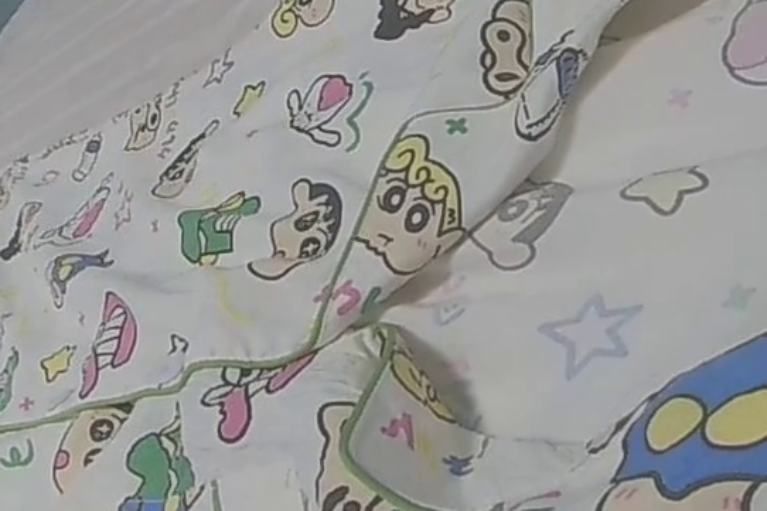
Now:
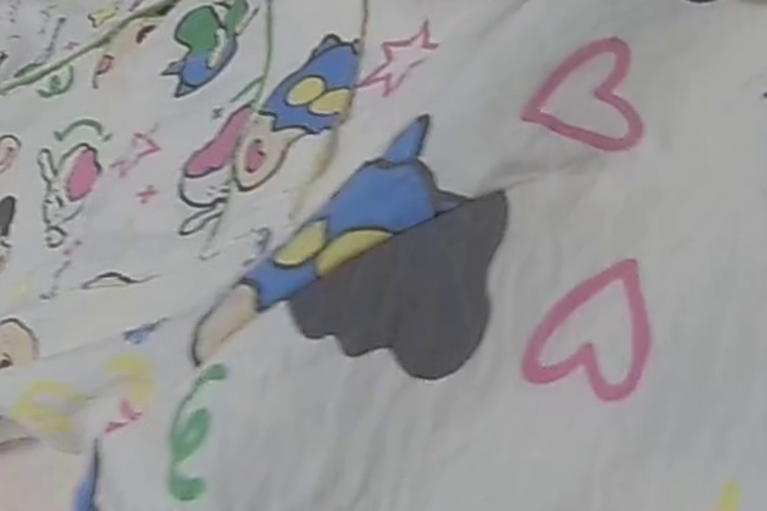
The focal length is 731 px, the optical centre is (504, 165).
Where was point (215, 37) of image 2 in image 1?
[168, 482]
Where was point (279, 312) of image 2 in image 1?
out of view
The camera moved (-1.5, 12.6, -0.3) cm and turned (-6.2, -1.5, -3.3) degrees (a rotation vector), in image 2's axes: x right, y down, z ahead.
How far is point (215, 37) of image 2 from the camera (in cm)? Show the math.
Same point in image 1: (168, 482)
Lens distortion: too large to triangulate
Depth ≈ 25.3 cm
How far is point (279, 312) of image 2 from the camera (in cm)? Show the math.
Same point in image 1: out of view, so can't triangulate
Depth ≈ 11.7 cm
